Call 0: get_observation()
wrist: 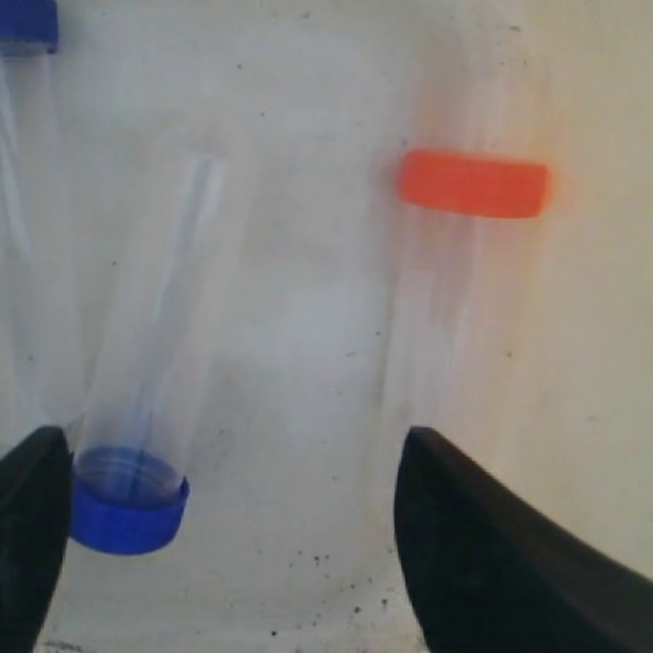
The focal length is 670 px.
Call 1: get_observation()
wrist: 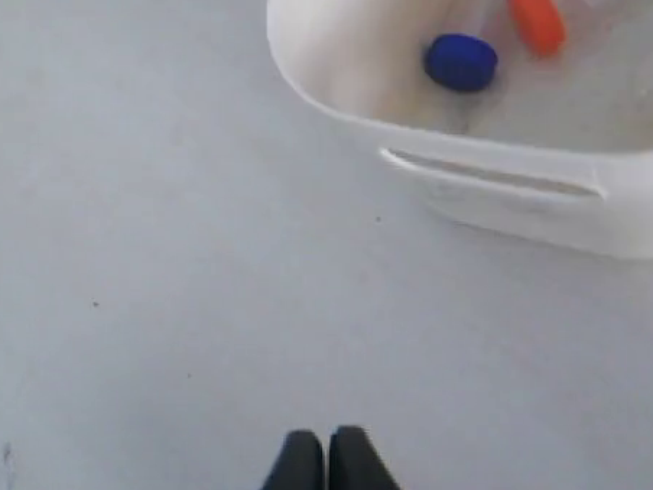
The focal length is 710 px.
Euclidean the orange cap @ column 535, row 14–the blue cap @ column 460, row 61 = 0.044 m
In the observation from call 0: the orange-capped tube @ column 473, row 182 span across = 0.015 m
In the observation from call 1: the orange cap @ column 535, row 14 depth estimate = 0.348 m
